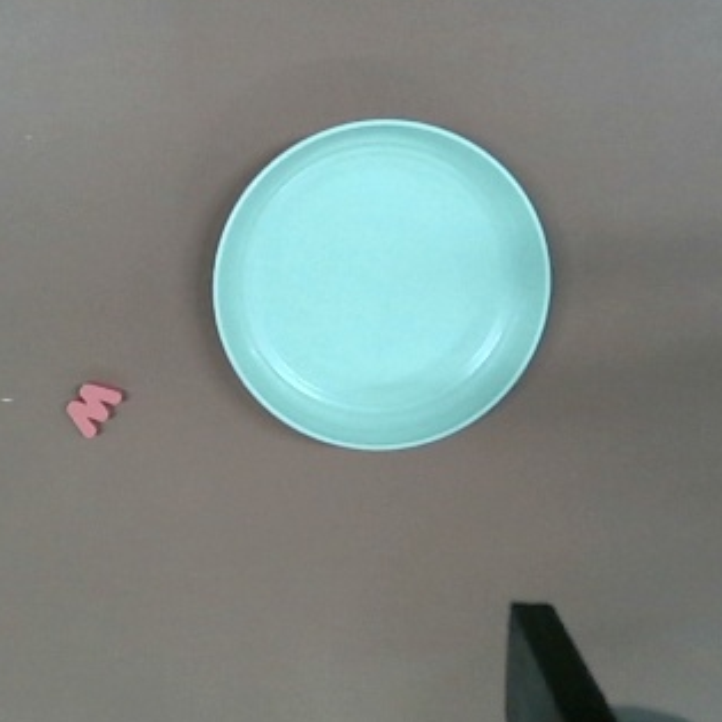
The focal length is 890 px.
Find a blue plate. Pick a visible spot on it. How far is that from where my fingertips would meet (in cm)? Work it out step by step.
Where the fingertips would meet: at (254, 622), depth ≈ 16.4 cm
Blue plate: at (381, 260), depth ≈ 53.8 cm
Ahead = object depth − fingertip depth = 53.8 − 16.4 = 37.4 cm
Right of the fingertips ≈ 5.2 cm
Down from the fingertips ≈ -8.3 cm
Total distance = √(ahead² + right² + down²) = √(37.4² + 5.2² + (-8.3)²) = 38.7 cm
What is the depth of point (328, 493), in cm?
57.6
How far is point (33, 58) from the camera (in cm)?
51.0
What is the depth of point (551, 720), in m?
0.120
